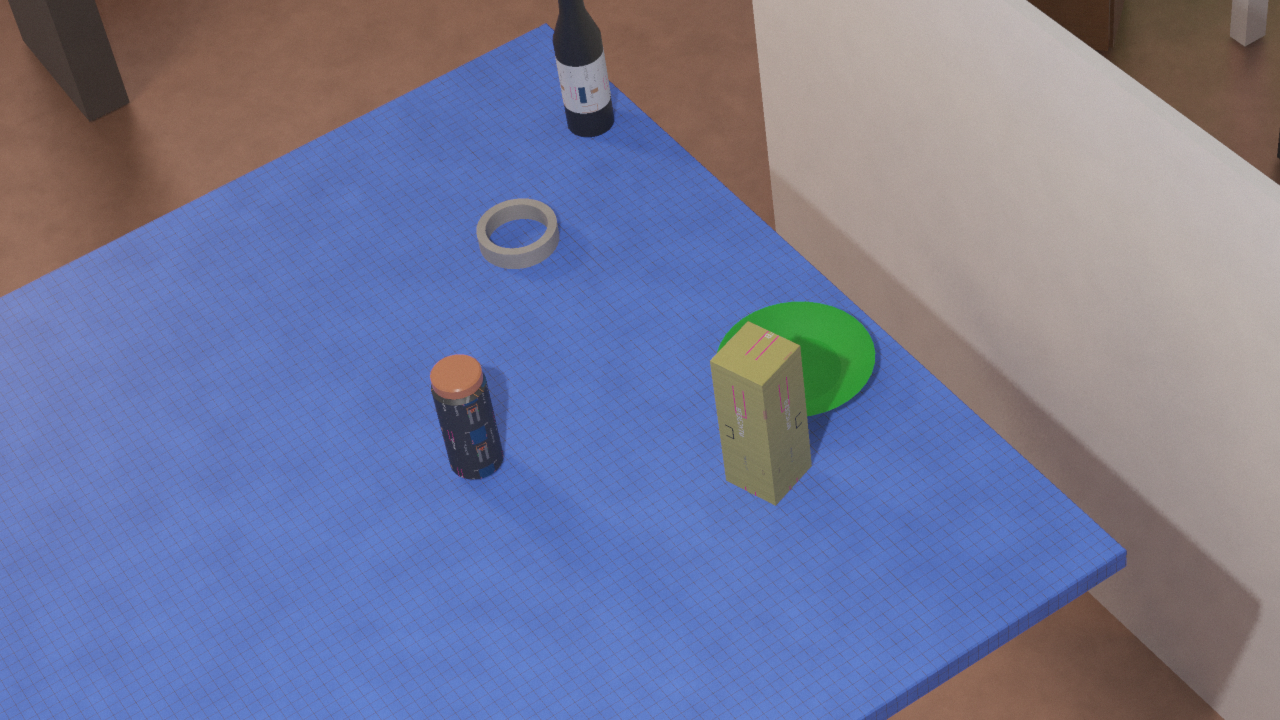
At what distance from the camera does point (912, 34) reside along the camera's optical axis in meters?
3.145

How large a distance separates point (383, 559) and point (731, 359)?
0.445 metres

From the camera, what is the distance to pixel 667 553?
8.668 feet

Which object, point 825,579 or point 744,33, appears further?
point 744,33

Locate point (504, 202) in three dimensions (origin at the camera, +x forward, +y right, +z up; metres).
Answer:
(3.016, -0.164, 0.191)

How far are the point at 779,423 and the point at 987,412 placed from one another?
953 mm

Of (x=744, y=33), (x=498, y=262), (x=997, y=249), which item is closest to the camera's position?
(x=498, y=262)

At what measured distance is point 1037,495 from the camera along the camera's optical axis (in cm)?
263.9

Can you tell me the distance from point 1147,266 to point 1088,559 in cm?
49.1

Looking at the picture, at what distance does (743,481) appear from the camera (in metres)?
2.679

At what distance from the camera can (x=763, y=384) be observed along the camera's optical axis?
8.312ft

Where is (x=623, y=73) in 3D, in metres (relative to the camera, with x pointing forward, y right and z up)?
(4.380, -0.029, 0.504)

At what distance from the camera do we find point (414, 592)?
264.5cm

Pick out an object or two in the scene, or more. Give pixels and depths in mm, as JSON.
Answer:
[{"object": "jar", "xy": [466, 416], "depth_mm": 2664}]

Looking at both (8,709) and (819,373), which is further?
(819,373)

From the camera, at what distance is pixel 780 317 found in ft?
9.323

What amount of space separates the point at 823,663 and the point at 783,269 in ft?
1.880

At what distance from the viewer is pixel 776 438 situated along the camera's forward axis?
260.6 centimetres
